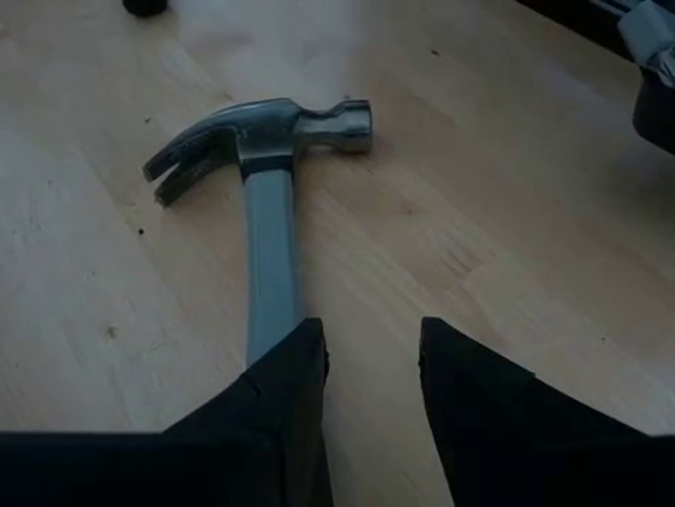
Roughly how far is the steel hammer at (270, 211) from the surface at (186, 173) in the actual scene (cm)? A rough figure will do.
~6 cm
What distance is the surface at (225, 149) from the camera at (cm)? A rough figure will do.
Roughly 23 cm.
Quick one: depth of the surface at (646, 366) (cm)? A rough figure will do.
Close to 17 cm.
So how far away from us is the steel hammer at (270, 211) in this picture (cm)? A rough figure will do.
That's 19 cm.
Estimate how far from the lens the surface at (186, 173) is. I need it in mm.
Approximately 218 mm.
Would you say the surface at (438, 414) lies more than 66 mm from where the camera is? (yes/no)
Yes.
